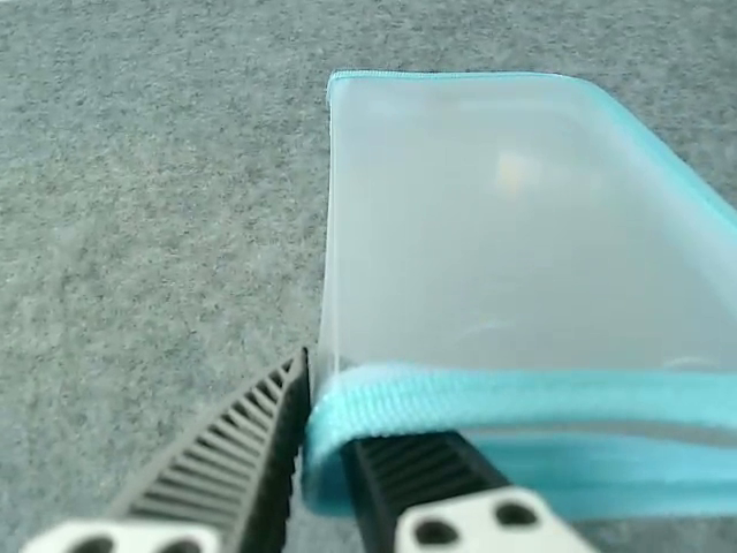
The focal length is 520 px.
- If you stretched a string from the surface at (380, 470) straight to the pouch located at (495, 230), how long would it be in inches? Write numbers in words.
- six inches
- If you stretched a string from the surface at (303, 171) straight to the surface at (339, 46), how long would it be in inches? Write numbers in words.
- four inches
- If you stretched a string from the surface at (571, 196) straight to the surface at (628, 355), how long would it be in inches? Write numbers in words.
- three inches
